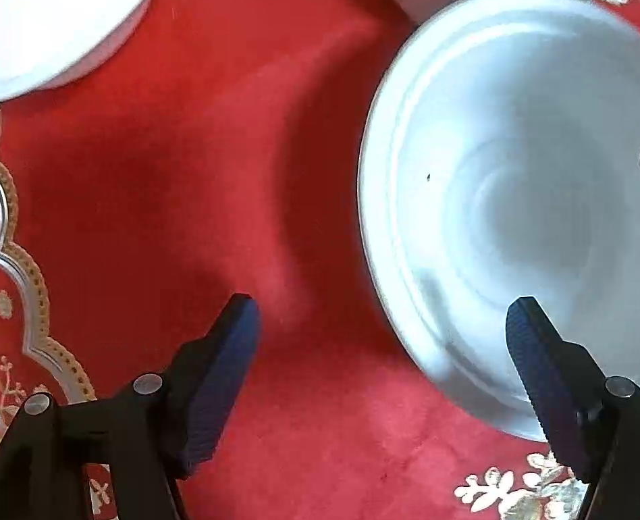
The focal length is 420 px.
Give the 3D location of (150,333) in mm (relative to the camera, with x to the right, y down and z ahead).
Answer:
(-66, 30, 151)

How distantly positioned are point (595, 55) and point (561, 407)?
0.132 m

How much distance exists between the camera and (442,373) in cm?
10.3

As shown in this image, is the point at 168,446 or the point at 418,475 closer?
the point at 168,446

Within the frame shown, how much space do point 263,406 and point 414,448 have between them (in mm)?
61

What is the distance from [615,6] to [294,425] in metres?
0.281

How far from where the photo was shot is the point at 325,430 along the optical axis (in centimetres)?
15.1

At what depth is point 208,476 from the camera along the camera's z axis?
14.8 cm

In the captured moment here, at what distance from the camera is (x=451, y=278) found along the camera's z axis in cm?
14.9

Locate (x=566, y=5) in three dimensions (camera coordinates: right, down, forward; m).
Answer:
(0.086, -0.090, 0.109)

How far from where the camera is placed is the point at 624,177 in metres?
0.138

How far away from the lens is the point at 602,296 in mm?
142

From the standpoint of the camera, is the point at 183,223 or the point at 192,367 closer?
the point at 192,367

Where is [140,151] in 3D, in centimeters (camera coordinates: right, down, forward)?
(-7.5, -4.1, 15.6)

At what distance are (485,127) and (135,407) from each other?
0.494 feet

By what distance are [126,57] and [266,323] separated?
0.429 feet

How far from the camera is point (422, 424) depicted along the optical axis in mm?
151

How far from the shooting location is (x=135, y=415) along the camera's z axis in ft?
0.238

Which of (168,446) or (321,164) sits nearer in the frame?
(168,446)

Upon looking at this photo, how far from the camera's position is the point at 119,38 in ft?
0.466

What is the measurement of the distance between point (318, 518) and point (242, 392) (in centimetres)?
6.2
